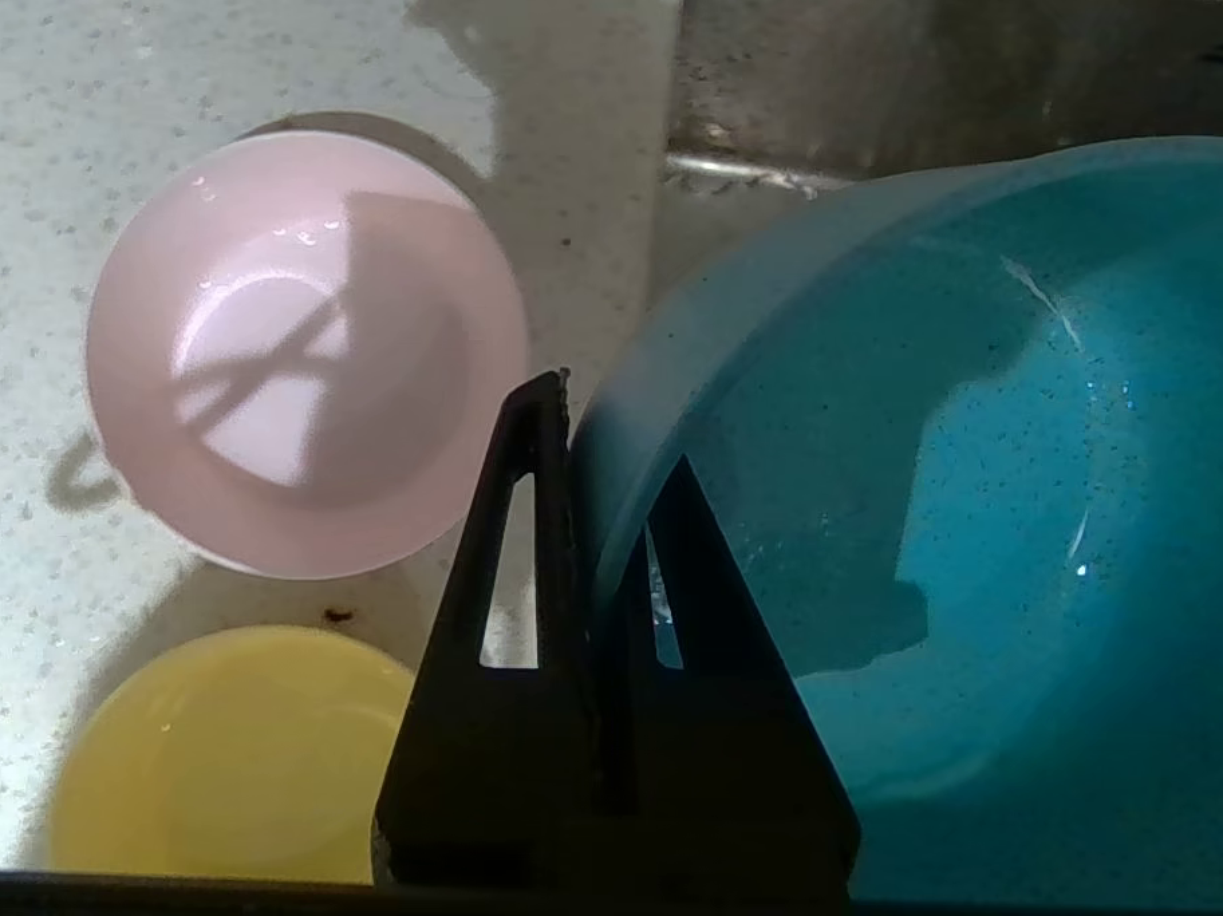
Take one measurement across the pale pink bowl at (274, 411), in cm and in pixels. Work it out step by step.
True size ≈ 12.1 cm
Endpoints: (210, 557), (390, 149)
Size in the image = √((390 − 210)² + (557 − 149)²) = 446 px
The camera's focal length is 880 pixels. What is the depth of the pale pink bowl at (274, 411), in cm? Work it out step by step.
Depth = focal length × true size / size in the image = 880 × 12.1 / 446 = 23.9 cm
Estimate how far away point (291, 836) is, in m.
0.275
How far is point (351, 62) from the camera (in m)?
0.271
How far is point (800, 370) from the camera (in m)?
0.140
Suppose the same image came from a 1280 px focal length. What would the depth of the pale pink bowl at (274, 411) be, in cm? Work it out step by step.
Depth = focal length × true size / size in the image = 1280 × 12.1 / 446 = 34.7 cm
